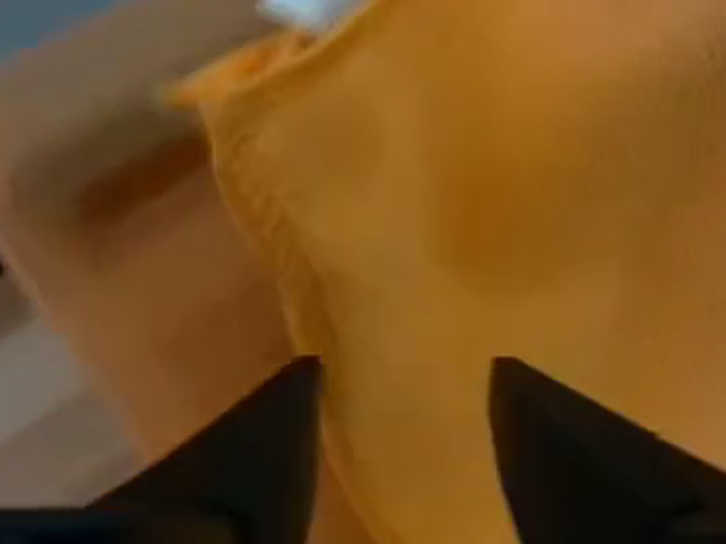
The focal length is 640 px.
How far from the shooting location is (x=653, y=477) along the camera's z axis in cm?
6.6

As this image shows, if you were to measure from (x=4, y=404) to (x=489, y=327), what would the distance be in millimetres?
121

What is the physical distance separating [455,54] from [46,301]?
116 millimetres

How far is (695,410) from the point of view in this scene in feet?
0.511

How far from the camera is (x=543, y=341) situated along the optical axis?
16.6 cm

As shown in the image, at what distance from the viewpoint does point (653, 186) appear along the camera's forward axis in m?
0.154

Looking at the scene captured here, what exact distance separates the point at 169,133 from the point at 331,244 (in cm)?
6.0

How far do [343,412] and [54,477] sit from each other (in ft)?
0.229

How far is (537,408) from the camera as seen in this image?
85 millimetres

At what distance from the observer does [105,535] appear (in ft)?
0.110

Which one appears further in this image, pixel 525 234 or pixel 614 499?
pixel 525 234

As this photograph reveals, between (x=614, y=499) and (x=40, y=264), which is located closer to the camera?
(x=614, y=499)

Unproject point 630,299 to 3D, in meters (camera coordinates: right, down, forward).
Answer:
(0.070, 0.007, 0.167)

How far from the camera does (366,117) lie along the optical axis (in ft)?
0.491

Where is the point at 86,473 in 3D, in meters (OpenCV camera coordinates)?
(-0.066, 0.048, 0.150)

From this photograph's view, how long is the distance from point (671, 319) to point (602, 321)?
0.055 ft

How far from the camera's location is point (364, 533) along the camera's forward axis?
6.16 inches

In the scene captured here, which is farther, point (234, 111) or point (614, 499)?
point (234, 111)

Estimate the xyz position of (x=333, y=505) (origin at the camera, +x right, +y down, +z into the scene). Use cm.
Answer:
(-0.7, 5.7, 15.5)

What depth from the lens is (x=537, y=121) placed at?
153mm
